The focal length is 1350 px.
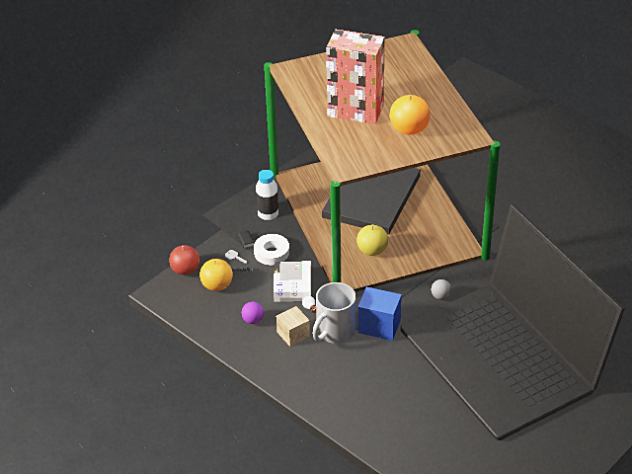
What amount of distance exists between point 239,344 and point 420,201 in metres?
0.53

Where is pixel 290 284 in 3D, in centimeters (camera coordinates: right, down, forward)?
(-4.9, 9.4, 265.4)

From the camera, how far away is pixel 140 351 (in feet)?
11.38

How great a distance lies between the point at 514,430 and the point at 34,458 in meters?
1.33

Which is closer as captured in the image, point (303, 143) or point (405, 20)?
point (303, 143)

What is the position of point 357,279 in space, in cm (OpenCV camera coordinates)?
(8.3, 8.5, 268.7)

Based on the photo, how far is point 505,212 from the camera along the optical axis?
2839 mm

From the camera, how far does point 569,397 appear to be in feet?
8.04

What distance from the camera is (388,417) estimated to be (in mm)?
2443

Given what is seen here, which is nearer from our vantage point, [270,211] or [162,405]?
[270,211]

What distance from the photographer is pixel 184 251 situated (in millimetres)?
2694

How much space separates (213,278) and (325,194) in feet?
1.19

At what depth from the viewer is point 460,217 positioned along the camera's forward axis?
2.81m

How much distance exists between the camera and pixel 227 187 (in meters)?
3.93

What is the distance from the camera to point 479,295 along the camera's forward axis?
264.5 centimetres

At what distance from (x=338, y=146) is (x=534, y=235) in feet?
1.32

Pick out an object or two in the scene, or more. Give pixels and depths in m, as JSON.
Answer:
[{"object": "box", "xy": [355, 76], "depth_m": 2.527}]
